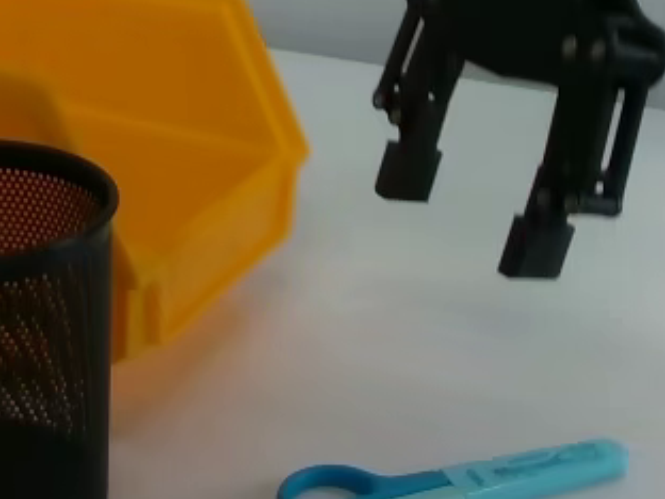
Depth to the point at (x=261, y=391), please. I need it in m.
0.468 metres
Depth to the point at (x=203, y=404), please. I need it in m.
0.458 metres
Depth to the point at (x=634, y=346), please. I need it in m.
0.518 metres
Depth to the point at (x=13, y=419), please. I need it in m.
0.346 metres
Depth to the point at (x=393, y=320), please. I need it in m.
0.522 metres
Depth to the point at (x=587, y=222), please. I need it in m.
0.627 metres
